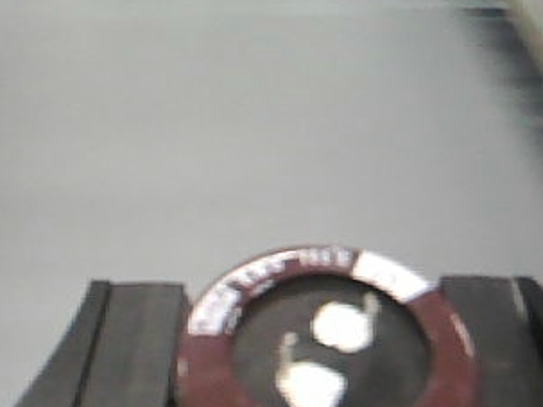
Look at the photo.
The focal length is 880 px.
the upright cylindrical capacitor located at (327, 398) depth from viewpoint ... 10.2 cm
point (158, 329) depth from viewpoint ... 11.5 cm
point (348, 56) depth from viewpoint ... 205.7 cm
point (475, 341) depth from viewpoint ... 11.0 cm
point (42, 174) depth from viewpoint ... 169.2 cm
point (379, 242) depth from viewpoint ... 161.5 cm
